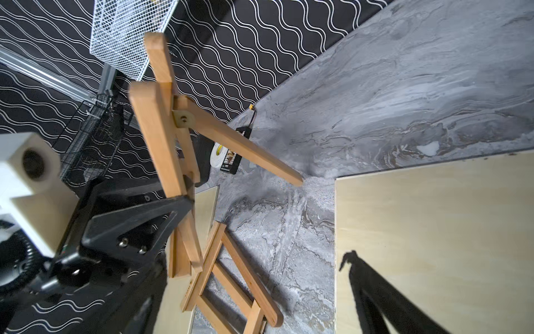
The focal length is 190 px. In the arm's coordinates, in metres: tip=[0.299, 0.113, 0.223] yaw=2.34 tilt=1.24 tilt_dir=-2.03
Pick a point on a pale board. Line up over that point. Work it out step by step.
Pale board: pixel (438, 224)
Going straight down, the gripper lands at: (389, 294)
Gap right in the picture ≈ 0.071 m
Gap up in the picture ≈ 0.058 m
Picture right, in the arm's axes = (cos(yaw), sin(yaw)) = (cos(2.34), sin(2.34)) = (-0.696, 0.718)
Picture up, in the arm's axes = (-sin(yaw), cos(yaw)) = (-0.718, -0.696)
Move = gap right × picture right + gap up × picture up = 0.071 × (-0.696, 0.718) + 0.058 × (-0.718, -0.696) = (-0.091, 0.011) m
Goal = tip + move = (0.299, 0.113) + (-0.091, 0.011) = (0.208, 0.124) m
Distance to move = √((-0.091)² + 0.011²) = 0.092 m
Lined up before the move (within 0.02 m)? 0.092 ≥ 0.02, so no
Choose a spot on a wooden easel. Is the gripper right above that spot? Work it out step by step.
Wooden easel: pixel (182, 116)
Going straight down, the gripper lands at: (389, 294)
Gap right in the picture ≈ -0.064 m
Gap up in the picture ≈ 0.126 m
Picture right, in the arm's axes = (cos(yaw), sin(yaw)) = (cos(2.34), sin(2.34)) = (-0.696, 0.718)
Picture up, in the arm's axes = (-sin(yaw), cos(yaw)) = (-0.718, -0.696)
Move = gap right × picture right + gap up × picture up = -0.064 × (-0.696, 0.718) + 0.126 × (-0.718, -0.696) = (-0.046, -0.134) m
Goal = tip + move = (0.299, 0.113) + (-0.046, -0.134) = (0.253, -0.021) m
Distance to move = √((-0.046)² + (-0.134)²) = 0.142 m
Lined up (within 0.02 m)? 0.142 ≥ 0.02, so no
